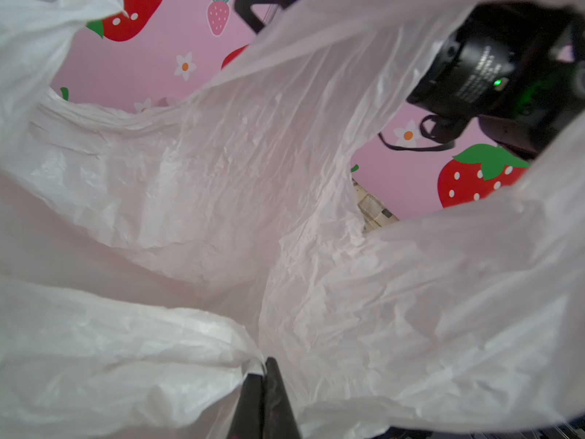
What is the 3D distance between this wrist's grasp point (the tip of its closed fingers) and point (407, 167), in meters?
0.632

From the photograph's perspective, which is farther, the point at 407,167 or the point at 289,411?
the point at 407,167

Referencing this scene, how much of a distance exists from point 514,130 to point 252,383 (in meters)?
0.223

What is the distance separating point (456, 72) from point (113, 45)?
59.9cm

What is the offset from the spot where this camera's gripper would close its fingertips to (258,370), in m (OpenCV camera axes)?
(0.000, -0.007, -0.011)

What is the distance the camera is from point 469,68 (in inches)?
6.93

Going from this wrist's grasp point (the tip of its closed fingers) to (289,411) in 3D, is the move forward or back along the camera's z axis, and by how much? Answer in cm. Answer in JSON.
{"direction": "back", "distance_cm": 2.6}

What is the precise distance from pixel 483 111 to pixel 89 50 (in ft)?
2.051

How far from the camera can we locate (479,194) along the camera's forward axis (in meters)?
0.581

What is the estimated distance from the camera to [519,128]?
7.28 inches

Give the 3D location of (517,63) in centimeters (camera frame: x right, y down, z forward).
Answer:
(14.4, -9.4, 18.4)

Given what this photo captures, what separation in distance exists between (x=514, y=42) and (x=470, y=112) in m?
0.041

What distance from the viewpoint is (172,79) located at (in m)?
0.606

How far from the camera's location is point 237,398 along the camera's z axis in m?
0.100

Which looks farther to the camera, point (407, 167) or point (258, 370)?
point (407, 167)

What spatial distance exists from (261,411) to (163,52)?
0.699 metres

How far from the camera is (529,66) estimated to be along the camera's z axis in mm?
181

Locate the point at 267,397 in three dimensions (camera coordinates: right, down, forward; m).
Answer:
(-0.008, 0.049, 0.070)

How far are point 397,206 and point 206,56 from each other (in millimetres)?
615

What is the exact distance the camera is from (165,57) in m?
0.560

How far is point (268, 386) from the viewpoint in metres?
0.073

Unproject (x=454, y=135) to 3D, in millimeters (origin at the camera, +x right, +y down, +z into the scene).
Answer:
(121, -59, 205)

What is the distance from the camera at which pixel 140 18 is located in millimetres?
477
